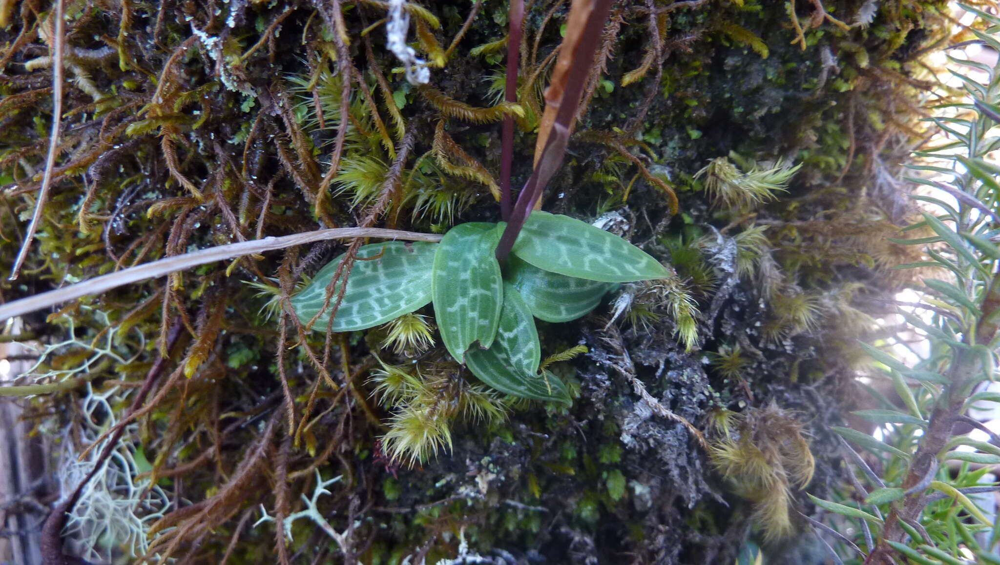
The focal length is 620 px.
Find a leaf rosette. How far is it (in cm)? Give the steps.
Position in the image: (487, 293)
Edge pixels: (292, 305), (667, 275)
Size in the image = √((667 − 292)² + (305 − 275)²) = 376 px
Physical size ≈ 8.4 cm
Depth = focal length × physical size / size in the image = 620 × 8.4 / 376 = 13.9 cm
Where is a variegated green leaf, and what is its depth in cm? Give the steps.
Position in the image: (583, 250)
Edge pixels: (521, 234), (669, 274)
Size in the image = √((669 − 521)² + (274 − 234)²) = 153 px
Physical size ≈ 3.3 cm
Depth = focal length × physical size / size in the image = 620 × 3.3 / 153 = 13.4 cm
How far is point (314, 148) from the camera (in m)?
0.142
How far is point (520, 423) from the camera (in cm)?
15.0
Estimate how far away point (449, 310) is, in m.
0.136
